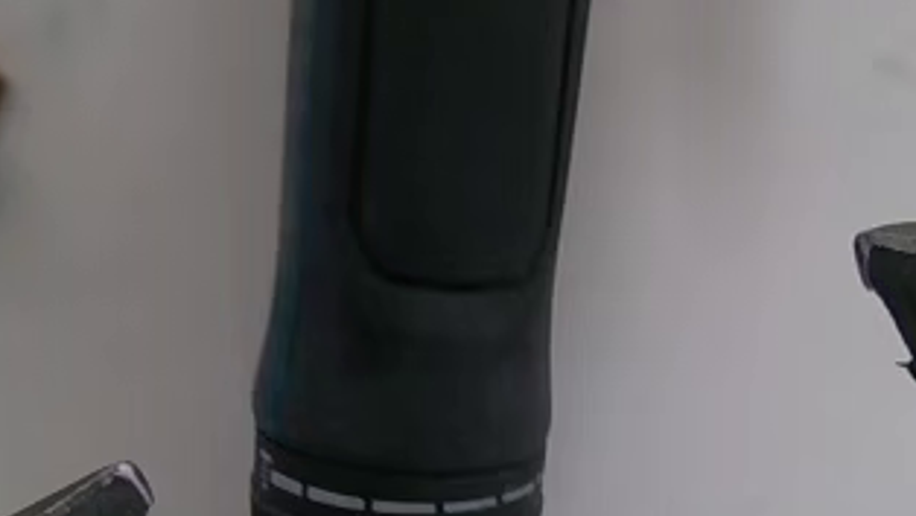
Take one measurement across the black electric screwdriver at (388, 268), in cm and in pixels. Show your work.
Actual size ≈ 3.0 cm
Opposite edges: (281, 259), (552, 284)
Size in pixels = √((552 − 281)² + (284 − 259)²) = 272 px
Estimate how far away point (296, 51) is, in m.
0.12
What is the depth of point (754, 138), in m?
0.15
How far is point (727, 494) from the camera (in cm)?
15.7
